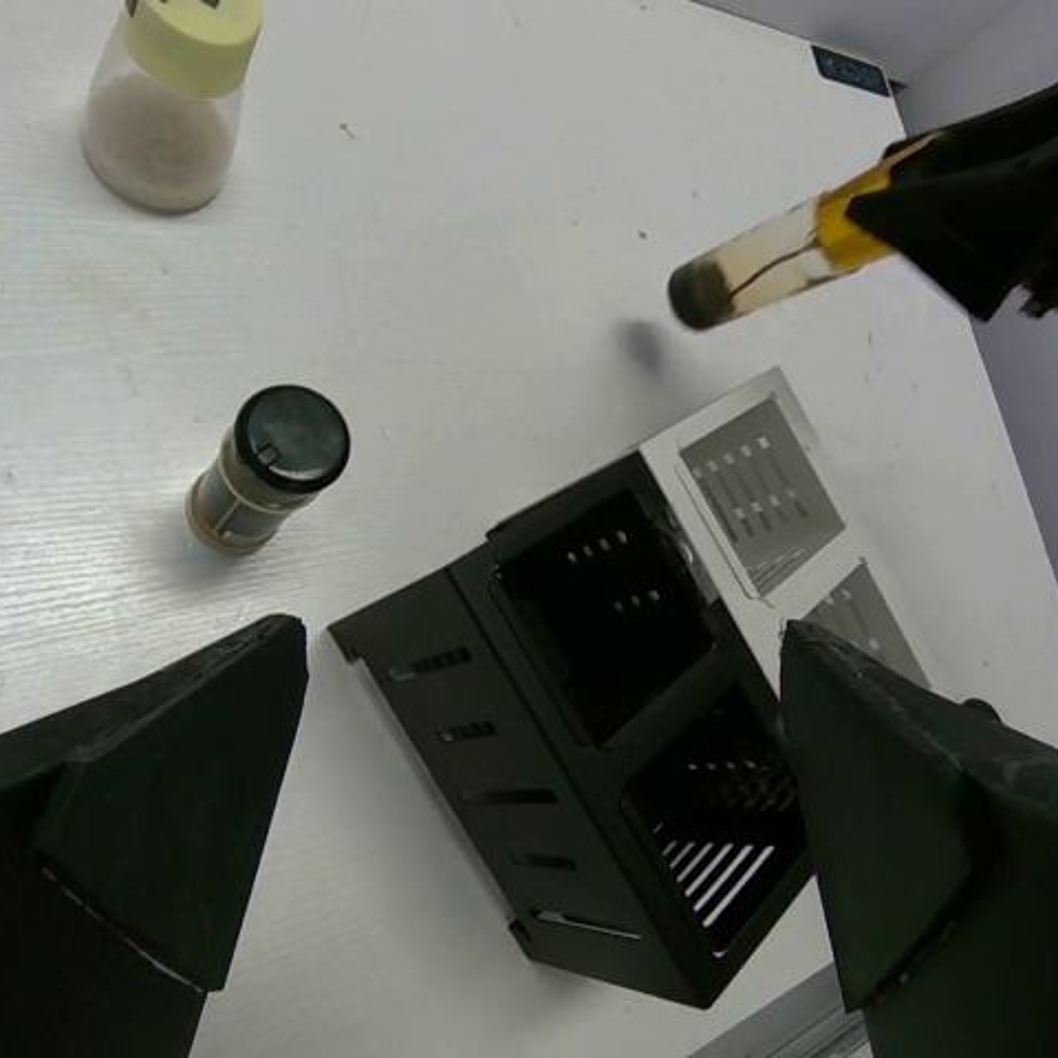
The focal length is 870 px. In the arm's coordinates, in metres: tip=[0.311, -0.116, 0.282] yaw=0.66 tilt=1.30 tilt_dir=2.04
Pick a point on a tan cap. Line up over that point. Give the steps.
Tan cap: at (192, 45)
Where the gripper would land: (202, 765)
Offset right in the image ≈ -0.065 m
Offset up in the image ≈ 0.251 m
Image right, in the arm's axes = (cos(yaw), sin(yaw)) = (cos(0.66), sin(0.66)) = (0.790, 0.613)
Image up, in the arm's axes = (-sin(yaw), cos(yaw)) = (-0.613, 0.790)
Move = offset right × image right + offset up × image up = -0.065 × (0.790, 0.613) + 0.251 × (-0.613, 0.790) = (-0.205, 0.158) m
New position = tip + move = (0.311, -0.116) + (-0.205, 0.158) = (0.106, 0.042) m
Length of the move = √((-0.205)² + 0.158²) = 0.259 m
Lined up before moving (within 0.02 m)? 0.259 ≥ 0.02, so no
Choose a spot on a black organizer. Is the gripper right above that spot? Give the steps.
Black organizer: at (602, 660)
Where the gripper would land: (202, 765)
Offset right in the image ≈ 0.160 m
Offset up in the image ≈ 0.053 m
Image right, in the arm's axes = (cos(yaw), sin(yaw)) = (cos(0.66), sin(0.66)) = (0.790, 0.613)
Image up, in the arm's axes = (-sin(yaw), cos(yaw)) = (-0.613, 0.790)
Move = offset right × image right + offset up × image up = 0.160 × (0.790, 0.613) + 0.053 × (-0.613, 0.790) = (0.094, 0.140) m
New position = tip + move = (0.311, -0.116) + (0.094, 0.140) = (0.405, 0.024) m
Length of the move = √(0.094² + 0.140²) = 0.169 m
Lined up (within 0.02 m)? 0.169 ≥ 0.02, so no
